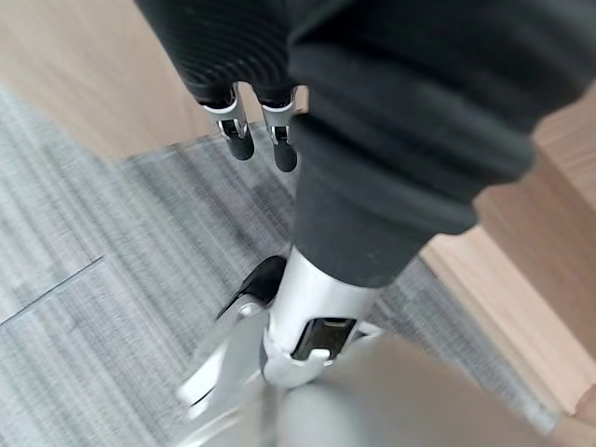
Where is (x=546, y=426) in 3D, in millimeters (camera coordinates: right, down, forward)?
(486, 381, 589)

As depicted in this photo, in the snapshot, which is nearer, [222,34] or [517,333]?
[222,34]

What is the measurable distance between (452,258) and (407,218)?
1.888ft

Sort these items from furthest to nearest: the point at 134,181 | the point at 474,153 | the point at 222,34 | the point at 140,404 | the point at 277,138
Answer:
1. the point at 134,181
2. the point at 140,404
3. the point at 277,138
4. the point at 222,34
5. the point at 474,153

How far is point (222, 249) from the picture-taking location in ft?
1.966

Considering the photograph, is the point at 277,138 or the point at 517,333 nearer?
the point at 277,138

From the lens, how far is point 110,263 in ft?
1.884

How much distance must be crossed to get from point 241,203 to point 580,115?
66.8cm

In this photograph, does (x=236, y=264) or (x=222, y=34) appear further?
(x=236, y=264)

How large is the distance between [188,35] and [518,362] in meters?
0.735

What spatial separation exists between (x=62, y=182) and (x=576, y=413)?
3.529 ft

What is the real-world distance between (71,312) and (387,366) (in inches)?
25.36

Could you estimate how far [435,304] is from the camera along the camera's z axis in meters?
0.616

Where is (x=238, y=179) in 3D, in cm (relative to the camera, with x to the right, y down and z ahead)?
(-14.5, -13.0, 63.0)

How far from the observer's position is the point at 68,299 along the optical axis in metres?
0.555

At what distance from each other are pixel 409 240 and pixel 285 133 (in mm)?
125

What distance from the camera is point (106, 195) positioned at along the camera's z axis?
59.9cm

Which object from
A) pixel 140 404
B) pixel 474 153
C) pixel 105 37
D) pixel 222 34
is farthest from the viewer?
pixel 140 404

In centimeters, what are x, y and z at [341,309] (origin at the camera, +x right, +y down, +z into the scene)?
(0.9, 1.8, 7.4)

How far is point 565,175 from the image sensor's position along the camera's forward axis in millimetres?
622

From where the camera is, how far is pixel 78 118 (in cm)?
44.6

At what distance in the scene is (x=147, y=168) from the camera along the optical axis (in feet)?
2.024

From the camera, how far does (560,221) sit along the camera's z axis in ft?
1.963
